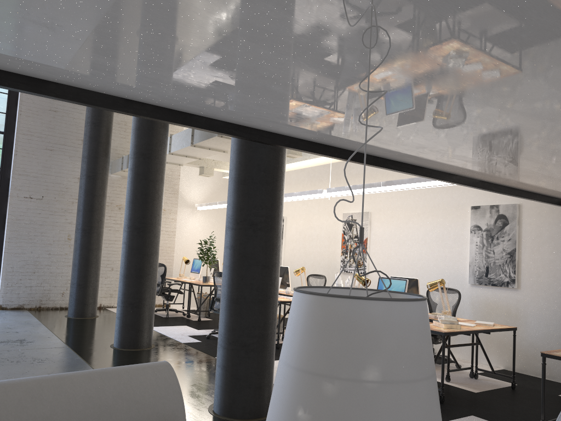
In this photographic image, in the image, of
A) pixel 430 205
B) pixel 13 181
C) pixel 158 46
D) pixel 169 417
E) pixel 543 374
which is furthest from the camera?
pixel 13 181

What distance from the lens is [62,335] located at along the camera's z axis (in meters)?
7.44

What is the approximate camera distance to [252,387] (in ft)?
13.7

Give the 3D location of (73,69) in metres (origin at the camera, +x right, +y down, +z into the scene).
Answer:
(-1.04, -0.75, 2.44)

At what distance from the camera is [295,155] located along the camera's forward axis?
24.3ft

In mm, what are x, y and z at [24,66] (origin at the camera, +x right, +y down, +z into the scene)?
(-1287, -761, 2442)

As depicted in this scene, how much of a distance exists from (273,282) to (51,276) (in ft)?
25.0

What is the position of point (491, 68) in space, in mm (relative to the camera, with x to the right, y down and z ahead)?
(925, -655, 2134)

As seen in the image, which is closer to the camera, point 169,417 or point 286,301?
point 169,417

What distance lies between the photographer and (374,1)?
164 cm

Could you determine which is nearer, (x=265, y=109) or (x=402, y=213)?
(x=265, y=109)

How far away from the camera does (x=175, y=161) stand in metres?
8.86

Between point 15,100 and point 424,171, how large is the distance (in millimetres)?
9208

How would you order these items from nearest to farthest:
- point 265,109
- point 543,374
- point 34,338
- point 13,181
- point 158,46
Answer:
point 158,46, point 265,109, point 543,374, point 34,338, point 13,181

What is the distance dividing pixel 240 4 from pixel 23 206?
9.76 metres

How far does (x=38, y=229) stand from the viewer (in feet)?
33.2

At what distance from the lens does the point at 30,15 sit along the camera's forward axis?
1.88 metres

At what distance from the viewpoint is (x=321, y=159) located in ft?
27.5

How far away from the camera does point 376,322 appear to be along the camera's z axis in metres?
1.04

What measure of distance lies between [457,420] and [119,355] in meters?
4.14

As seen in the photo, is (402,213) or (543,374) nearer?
(543,374)

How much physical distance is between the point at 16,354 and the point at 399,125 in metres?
5.48

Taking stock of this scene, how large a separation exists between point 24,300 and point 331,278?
20.6ft
